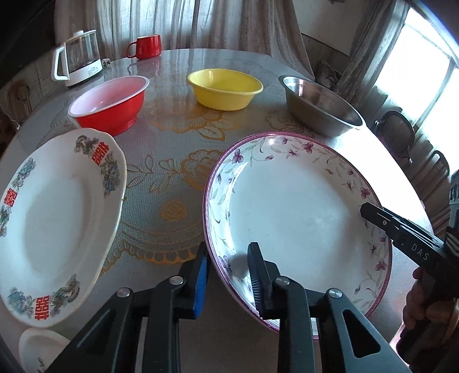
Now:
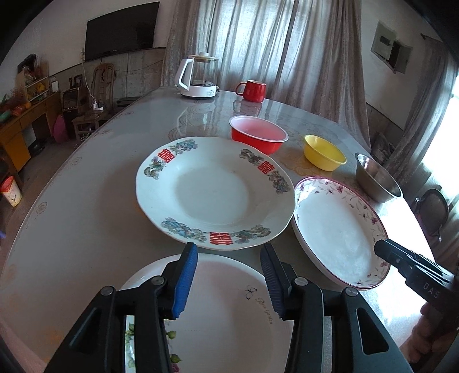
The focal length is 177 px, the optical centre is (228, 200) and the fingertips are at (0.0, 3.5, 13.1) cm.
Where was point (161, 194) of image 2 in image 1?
[8, 255]
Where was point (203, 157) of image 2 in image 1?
[44, 173]
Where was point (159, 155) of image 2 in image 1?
[4, 201]
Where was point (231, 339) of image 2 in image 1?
out of view
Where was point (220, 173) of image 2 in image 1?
[61, 185]
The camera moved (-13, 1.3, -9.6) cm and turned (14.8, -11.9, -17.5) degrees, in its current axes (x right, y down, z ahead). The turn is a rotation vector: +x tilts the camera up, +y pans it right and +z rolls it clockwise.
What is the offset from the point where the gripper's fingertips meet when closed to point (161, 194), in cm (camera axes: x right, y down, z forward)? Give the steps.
Same point in image 1: (8, 255)
Lens distortion: too large to triangulate
Depth ≈ 19.1 cm
Right of the camera ≈ -7.6 cm
Down from the camera ≈ -0.6 cm
Offset = (right, down, depth) − fingertips = (-7.6, -0.6, 19.1) − (0.0, 3.5, 13.1) = (-7.6, -4.1, 6.0) cm
Between the fingers? no
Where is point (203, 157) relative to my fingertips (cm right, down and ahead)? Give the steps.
Same point in image 1: (44, 173)
Lens distortion: too large to triangulate
Depth ≈ 25.7 cm
Right of the camera = (x − centre x) × depth ÷ focal length = (203 − 228) × 25.7 ÷ 177 = -3.6 cm
Down from the camera = (y − centre y) × depth ÷ focal length = (157 − 200) × 25.7 ÷ 177 = -6.2 cm
Offset = (right, down, depth) − fingertips = (-3.6, -6.2, 25.7) − (0.0, 3.5, 13.1) = (-3.6, -9.7, 12.6) cm
Between the fingers? no
